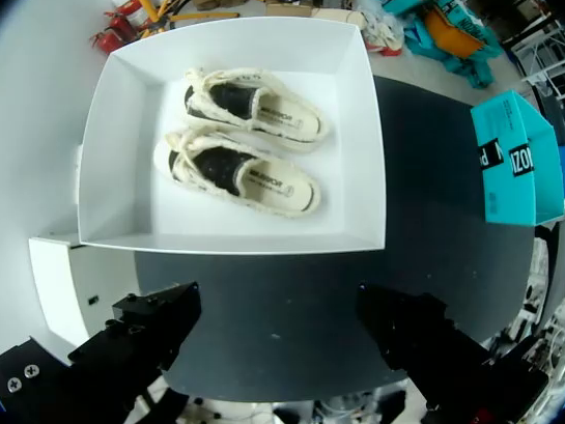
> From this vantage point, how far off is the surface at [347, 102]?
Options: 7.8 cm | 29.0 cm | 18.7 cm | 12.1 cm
29.0 cm
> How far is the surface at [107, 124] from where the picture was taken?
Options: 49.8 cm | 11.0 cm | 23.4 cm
23.4 cm
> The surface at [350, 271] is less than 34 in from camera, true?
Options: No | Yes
Yes
